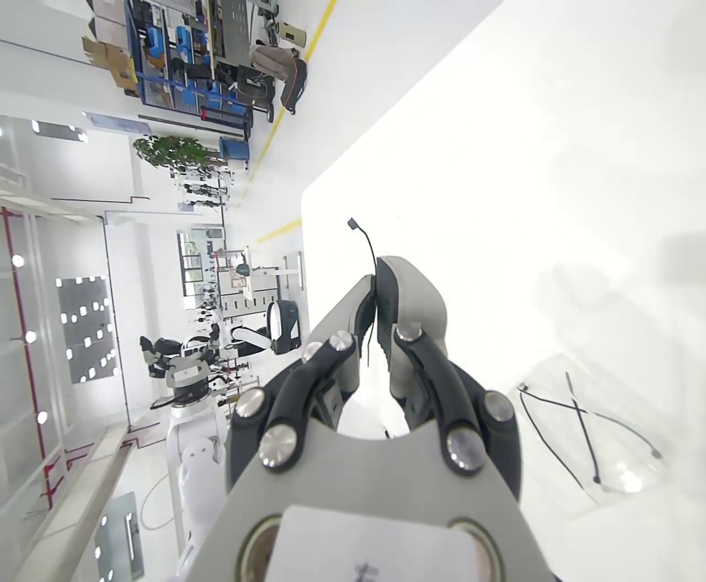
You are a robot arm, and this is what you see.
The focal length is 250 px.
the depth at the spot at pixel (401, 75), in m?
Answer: Around 1.34 m.
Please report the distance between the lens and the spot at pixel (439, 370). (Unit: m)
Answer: That's 0.07 m.
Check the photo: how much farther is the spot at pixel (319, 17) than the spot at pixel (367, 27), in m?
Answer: Estimated 0.49 m.
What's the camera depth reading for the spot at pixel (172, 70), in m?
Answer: It's 3.42 m away.
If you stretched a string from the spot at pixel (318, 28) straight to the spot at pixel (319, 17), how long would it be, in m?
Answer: Close to 0.06 m.
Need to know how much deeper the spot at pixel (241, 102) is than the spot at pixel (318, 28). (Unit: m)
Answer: Just about 1.37 m.
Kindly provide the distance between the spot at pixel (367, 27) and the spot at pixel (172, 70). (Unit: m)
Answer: Best guess: 3.59 m.
